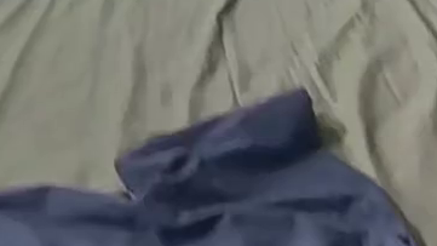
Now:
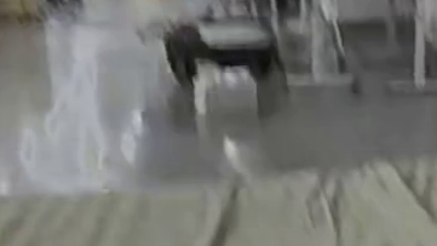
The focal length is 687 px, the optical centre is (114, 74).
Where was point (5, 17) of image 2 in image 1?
out of view
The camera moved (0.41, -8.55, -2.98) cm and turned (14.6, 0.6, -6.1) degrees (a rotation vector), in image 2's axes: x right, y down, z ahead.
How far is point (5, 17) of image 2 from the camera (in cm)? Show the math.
In image 1: out of view, so can't triangulate
Estimated depth: about 768.8 cm
